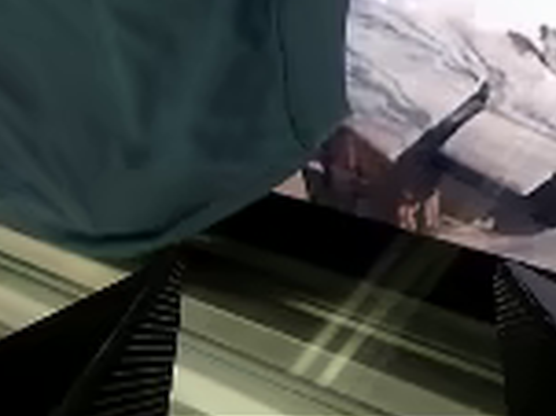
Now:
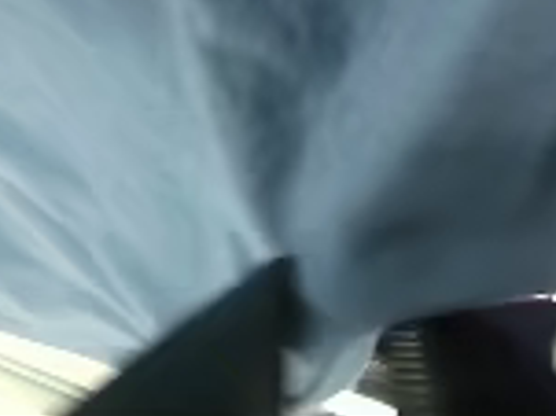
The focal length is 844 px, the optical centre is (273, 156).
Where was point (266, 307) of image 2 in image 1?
on the gripper
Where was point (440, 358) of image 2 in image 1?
on the gripper
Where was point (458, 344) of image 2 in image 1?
on the gripper
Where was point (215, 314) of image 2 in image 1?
on the gripper
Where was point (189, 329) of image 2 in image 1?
on the gripper
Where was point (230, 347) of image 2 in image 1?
on the gripper
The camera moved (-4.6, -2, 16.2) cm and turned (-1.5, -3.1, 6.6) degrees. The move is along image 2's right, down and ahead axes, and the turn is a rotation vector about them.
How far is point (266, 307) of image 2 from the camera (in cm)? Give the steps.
Same point in image 1: it moves with the camera, so can't triangulate
Depth by eye ≈ 13.7 cm
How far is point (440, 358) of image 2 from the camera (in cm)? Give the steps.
Same point in image 1: it moves with the camera, so can't triangulate
Depth by eye ≈ 12.1 cm
